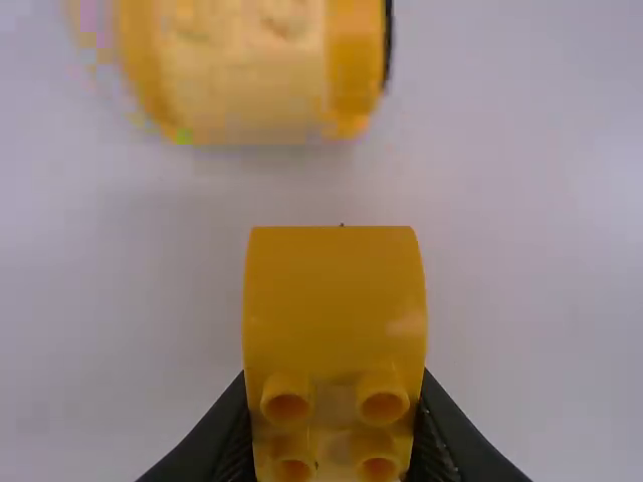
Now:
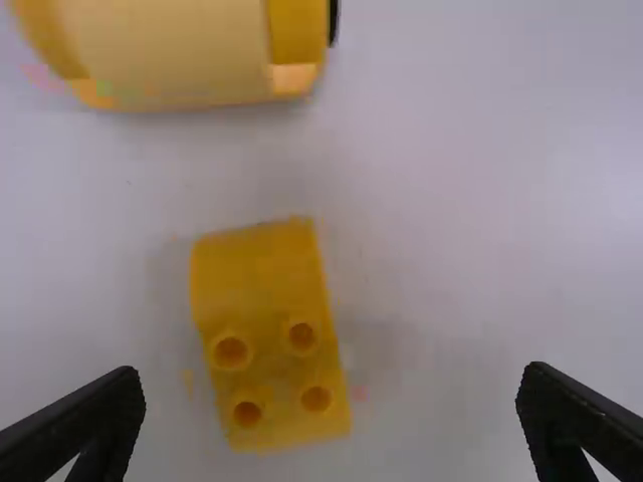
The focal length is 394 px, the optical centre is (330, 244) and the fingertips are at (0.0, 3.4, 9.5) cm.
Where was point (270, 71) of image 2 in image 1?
[329, 115]
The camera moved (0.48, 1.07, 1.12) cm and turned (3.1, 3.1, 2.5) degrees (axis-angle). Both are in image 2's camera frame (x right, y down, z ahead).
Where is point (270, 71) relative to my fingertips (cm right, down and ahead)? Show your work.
Match in image 1: (329, 115)
Lens distortion: small
Corrected for the turn = (329, 115) rotated by (-3.1, -3.1, -2.5) degrees = (303, 139)
Parallax in y = 139 - 71 = 68 px
Pixels from centre = 139 - 244 = -105 px
Depth = (focal length * move down - pixels from centre * move ahead) / parallax = (394 * 1.07 - (-105) * 1.12) / 68 = (421.58 - (-117.6)) / 68 = 539.18 / 68 = 7.9 cm
Right of the camera = (x - centre x) * depth / focal length = (270 - 330) * 7.9 / 394 = -1.2 cm
Down from the camera = (y - centre y) * depth / focal length = (71 - 244) * 7.9 / 394 = -3.5 cm
Offset = (right, down, depth) - fingertips = (-1.2, -3.5, 7.9) - (0.0, 3.4, 9.5) = (-1.2, -6.9, -1.6) cm
Between the fingers? no
